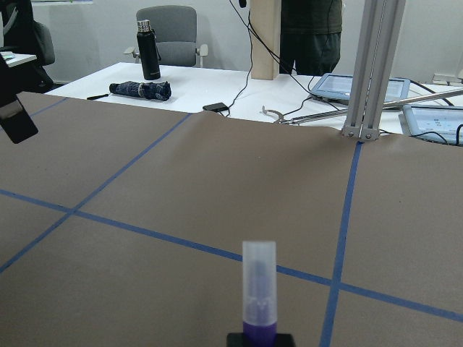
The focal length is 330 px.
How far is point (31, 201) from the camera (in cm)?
55.2
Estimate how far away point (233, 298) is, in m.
0.380
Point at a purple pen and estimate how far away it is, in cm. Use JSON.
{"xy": [259, 329], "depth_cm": 14.9}
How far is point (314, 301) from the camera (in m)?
0.372
